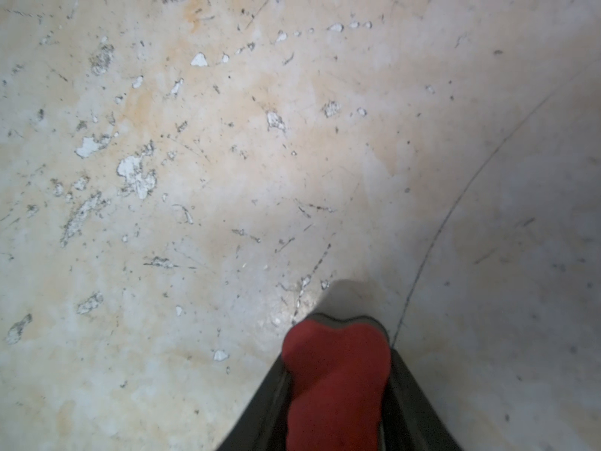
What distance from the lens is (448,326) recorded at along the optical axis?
0.084 meters

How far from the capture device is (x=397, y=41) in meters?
0.084

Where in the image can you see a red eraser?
[335,386]

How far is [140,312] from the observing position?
13.0cm

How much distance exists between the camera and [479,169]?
78mm

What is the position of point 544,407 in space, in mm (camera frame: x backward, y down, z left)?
(-75, 57, -81)

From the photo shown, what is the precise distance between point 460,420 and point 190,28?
17.7cm

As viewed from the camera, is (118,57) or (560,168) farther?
(118,57)

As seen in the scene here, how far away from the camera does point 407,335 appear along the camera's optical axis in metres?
0.089

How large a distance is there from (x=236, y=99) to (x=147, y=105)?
1.77 inches

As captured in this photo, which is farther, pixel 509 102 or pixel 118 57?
pixel 118 57

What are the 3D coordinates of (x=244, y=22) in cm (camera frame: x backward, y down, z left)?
(-10.2, -7.6, 2.2)

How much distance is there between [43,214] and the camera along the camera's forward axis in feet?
0.489

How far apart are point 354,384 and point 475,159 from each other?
0.252 feet

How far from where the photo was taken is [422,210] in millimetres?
85

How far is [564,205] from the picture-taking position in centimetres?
7.0

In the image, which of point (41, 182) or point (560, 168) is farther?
point (41, 182)

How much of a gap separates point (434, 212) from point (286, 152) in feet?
0.194
